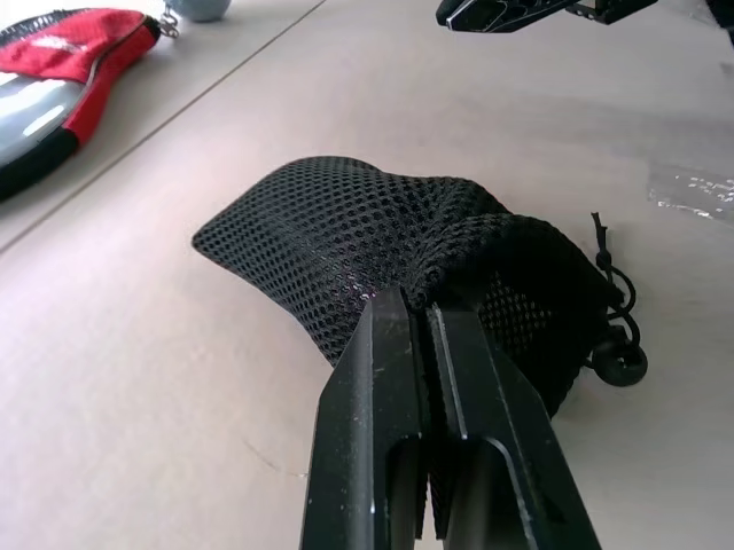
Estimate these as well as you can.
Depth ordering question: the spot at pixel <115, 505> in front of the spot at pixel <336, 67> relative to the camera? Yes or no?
yes
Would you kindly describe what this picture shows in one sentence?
A dark two-jawed gripper grasps a black mesh drawstring pouch on a pale surface, with a red and black item at the upper left and a black object partly visible at the top.
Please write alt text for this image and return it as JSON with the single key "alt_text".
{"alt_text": "Black gripper jaws holding a black mesh drawstring pouch on a pale tabletop, with a red and black item in the upper left corner."}
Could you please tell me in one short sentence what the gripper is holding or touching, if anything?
The gripper's jaws are pinching the edge of a black mesh drawstring pouch.
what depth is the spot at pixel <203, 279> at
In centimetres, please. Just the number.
18.5
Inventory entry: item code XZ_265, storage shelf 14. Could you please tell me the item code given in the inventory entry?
XZ_265
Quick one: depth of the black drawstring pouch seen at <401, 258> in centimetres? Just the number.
11.8
